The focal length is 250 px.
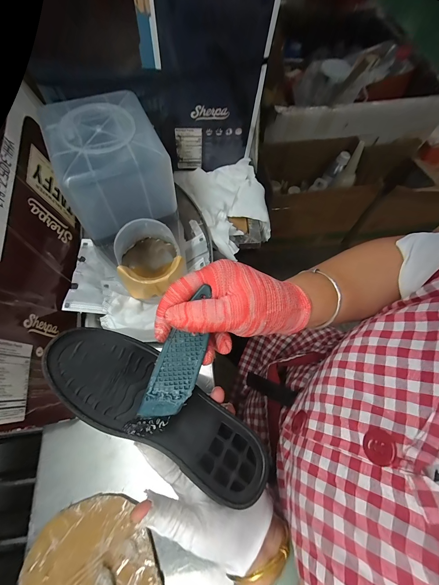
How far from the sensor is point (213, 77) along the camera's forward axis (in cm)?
34.9

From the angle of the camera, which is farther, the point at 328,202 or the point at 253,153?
the point at 328,202

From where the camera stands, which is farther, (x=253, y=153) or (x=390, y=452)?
(x=253, y=153)

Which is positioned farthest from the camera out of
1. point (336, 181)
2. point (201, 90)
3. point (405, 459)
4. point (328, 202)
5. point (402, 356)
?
point (336, 181)

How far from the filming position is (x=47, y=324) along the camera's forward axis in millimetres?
325

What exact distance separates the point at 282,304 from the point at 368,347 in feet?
0.314

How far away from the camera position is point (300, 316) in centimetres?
22.4

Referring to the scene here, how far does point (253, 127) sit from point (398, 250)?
1.026ft

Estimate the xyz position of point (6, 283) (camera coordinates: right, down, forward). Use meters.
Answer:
(-0.234, -0.009, 0.277)

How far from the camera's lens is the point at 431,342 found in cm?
19.9

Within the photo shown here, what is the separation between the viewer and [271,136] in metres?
1.155

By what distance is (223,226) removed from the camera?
44.3 cm

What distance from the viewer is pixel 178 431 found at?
0.218 metres

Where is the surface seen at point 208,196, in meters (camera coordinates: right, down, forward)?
(-0.021, -0.181, 0.475)

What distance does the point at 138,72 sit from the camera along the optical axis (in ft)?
1.134

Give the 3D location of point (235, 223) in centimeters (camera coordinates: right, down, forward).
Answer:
(3.1, -13.2, 48.2)

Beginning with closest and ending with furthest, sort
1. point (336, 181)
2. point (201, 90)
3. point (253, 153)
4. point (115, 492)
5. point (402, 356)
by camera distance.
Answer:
point (402, 356) < point (115, 492) < point (201, 90) < point (253, 153) < point (336, 181)

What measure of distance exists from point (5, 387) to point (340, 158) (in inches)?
53.55

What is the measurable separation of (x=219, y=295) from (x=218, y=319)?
0.023 metres

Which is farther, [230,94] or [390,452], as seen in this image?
[230,94]

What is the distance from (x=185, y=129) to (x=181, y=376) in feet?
1.327

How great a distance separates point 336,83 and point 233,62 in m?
1.163

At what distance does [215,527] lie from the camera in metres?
0.198
